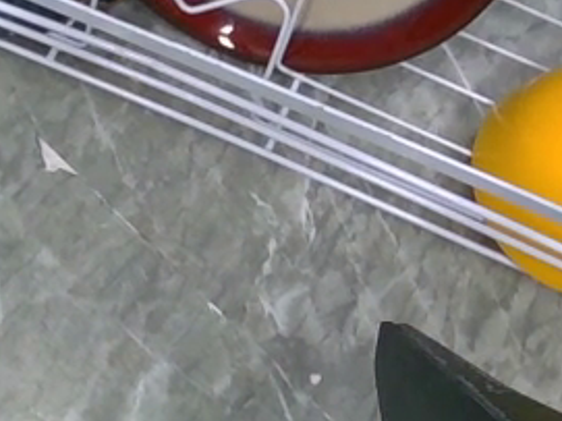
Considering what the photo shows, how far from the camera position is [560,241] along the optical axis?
1.151 ft

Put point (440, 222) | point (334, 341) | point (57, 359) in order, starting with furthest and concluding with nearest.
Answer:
point (440, 222), point (334, 341), point (57, 359)

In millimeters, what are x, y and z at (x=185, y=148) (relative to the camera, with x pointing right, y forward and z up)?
(-47, 397, 30)

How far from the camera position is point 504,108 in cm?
38.3

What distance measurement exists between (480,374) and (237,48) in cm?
28.8

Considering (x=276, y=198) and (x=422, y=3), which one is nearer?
(x=422, y=3)

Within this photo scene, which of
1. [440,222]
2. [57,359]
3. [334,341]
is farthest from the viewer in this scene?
[440,222]

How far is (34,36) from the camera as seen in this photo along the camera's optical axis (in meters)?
0.34

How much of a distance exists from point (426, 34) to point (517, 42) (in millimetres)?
108

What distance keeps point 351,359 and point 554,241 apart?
0.10 meters

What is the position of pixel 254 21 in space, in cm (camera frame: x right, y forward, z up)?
(-1.3, 38.1, 8.7)

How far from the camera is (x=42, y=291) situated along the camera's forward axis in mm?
364

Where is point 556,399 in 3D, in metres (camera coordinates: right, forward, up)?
(0.130, 0.395, -0.090)

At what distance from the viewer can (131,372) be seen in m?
0.36

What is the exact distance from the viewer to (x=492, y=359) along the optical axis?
39.5 cm

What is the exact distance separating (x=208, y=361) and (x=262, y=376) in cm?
2.6

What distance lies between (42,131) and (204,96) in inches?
3.24

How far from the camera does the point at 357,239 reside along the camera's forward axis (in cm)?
39.9

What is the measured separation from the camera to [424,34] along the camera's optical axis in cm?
36.3

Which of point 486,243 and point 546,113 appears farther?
point 486,243

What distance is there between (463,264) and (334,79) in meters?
0.11

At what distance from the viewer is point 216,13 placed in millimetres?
379

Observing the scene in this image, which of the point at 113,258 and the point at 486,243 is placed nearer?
the point at 113,258
